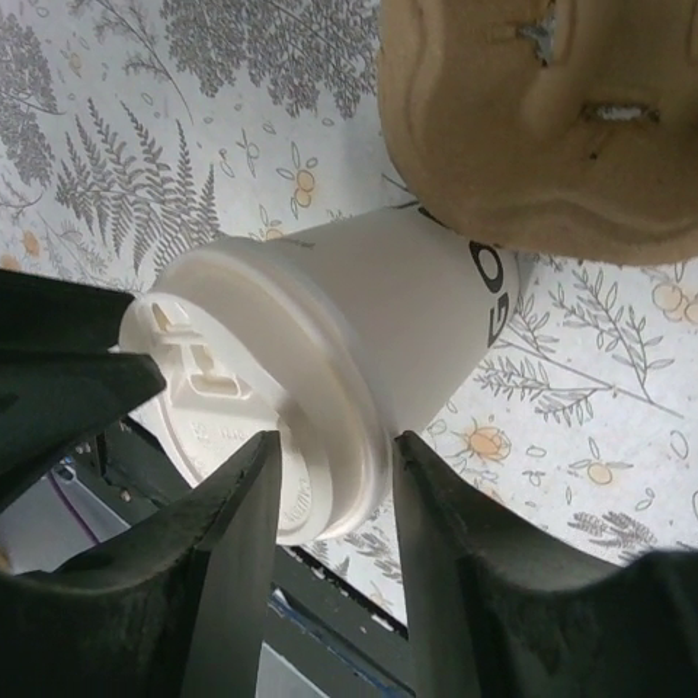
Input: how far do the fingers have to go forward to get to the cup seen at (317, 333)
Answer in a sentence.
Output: The fingertips would come level with the cup seen at (317, 333) after a forward move of 0.4 in.
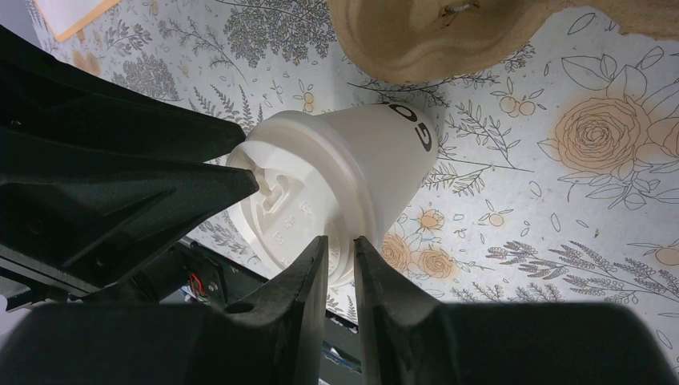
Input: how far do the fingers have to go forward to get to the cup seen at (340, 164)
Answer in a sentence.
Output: The fingertips would come level with the cup seen at (340, 164) after a forward move of 0.8 in.
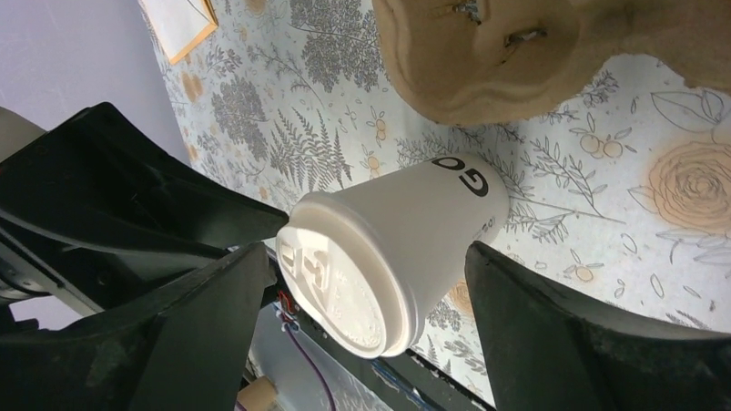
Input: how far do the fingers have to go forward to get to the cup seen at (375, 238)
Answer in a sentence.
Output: The fingertips would come level with the cup seen at (375, 238) after a forward move of 0.5 in.
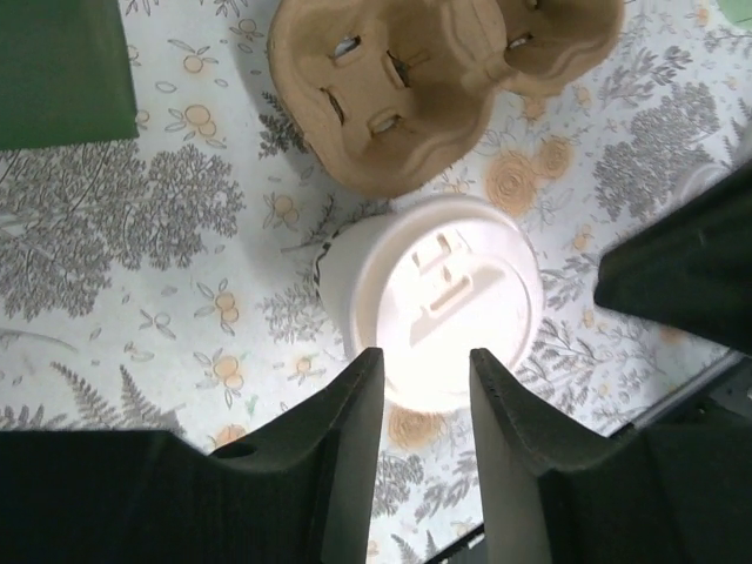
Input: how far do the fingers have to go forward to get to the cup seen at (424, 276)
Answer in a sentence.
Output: The fingertips would come level with the cup seen at (424, 276) after a forward move of 1.6 in.
